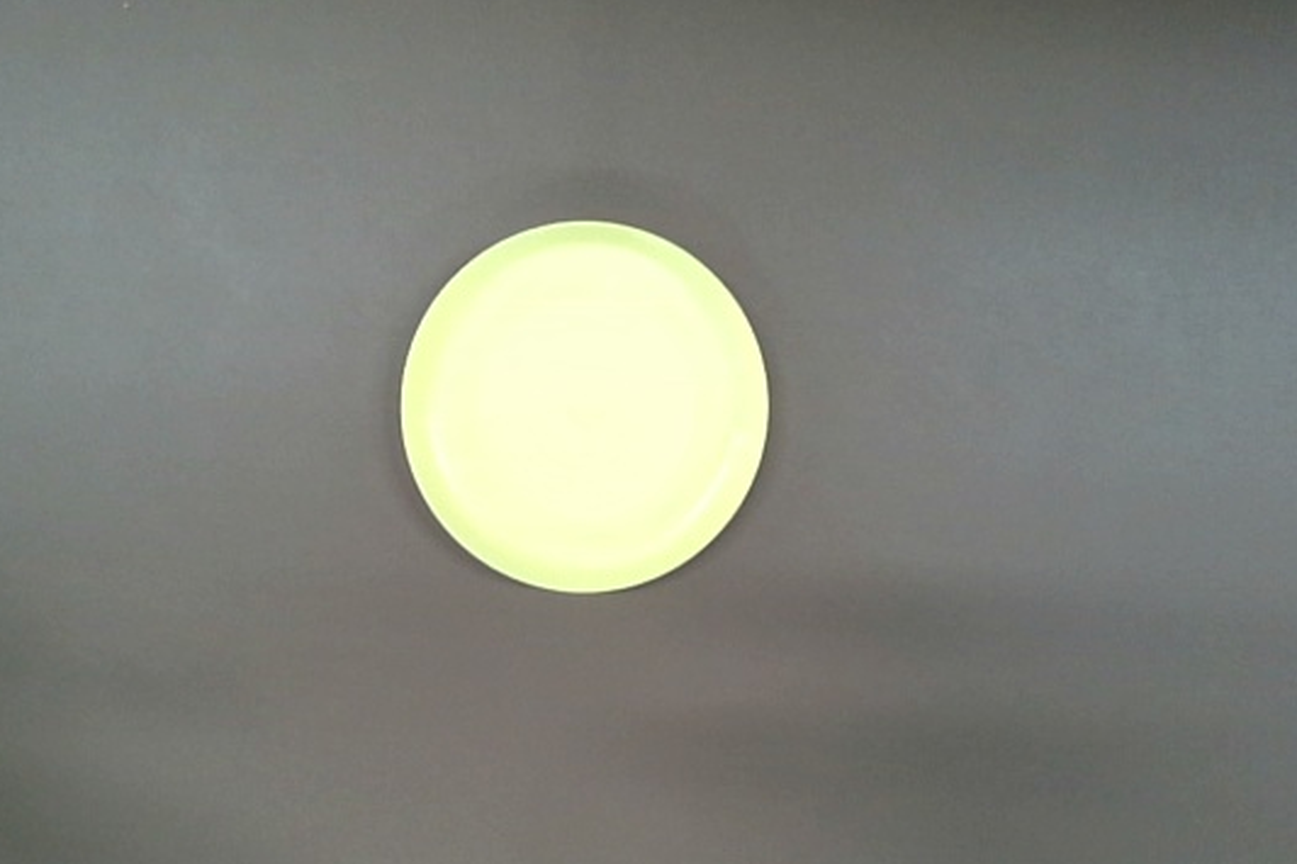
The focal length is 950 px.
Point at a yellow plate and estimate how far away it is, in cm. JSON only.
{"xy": [585, 376], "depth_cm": 48.6}
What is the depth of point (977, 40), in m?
0.462
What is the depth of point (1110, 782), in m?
0.519
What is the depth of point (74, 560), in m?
0.508
